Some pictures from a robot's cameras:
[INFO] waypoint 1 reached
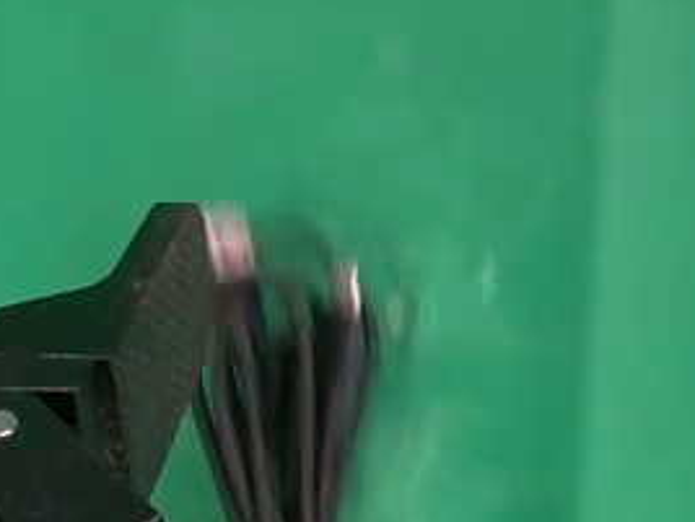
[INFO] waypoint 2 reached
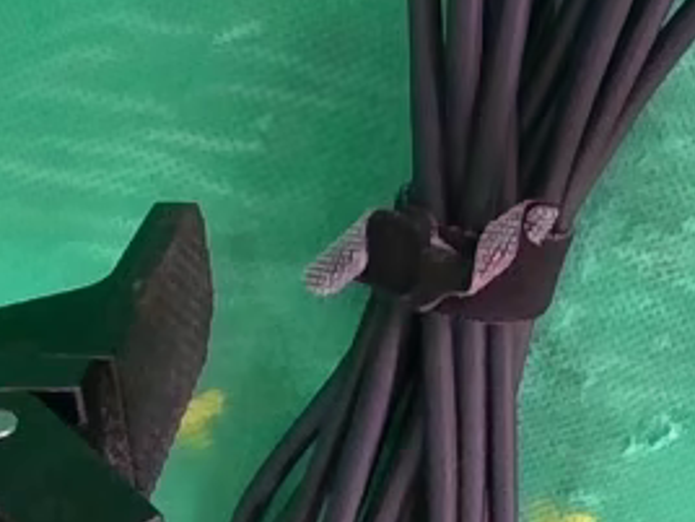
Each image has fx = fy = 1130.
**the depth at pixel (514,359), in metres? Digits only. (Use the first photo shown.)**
0.314

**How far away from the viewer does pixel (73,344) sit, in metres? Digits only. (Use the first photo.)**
0.128

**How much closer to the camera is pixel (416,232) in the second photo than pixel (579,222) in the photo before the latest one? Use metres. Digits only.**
0.162

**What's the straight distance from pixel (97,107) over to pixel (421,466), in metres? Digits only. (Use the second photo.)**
0.071

